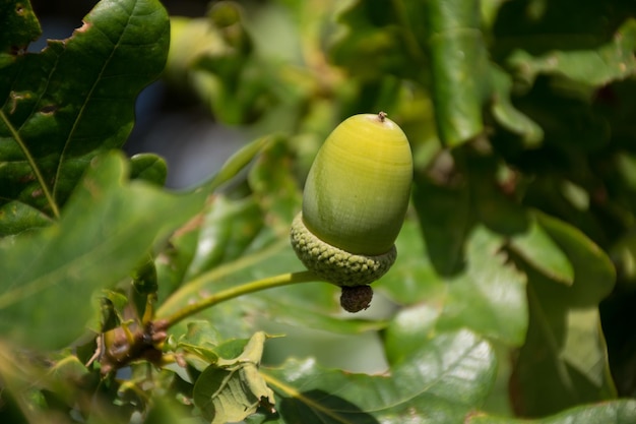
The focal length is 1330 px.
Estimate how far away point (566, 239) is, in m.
0.26
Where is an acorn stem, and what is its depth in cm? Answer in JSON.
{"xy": [241, 291], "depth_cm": 20.6}
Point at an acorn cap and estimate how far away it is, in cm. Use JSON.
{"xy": [337, 258], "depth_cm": 19.6}
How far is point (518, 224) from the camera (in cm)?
27.2
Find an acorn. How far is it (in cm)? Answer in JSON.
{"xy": [356, 201], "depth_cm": 19.3}
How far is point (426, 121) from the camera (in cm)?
31.0
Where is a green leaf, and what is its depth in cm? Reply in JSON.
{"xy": [564, 331], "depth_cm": 27.0}
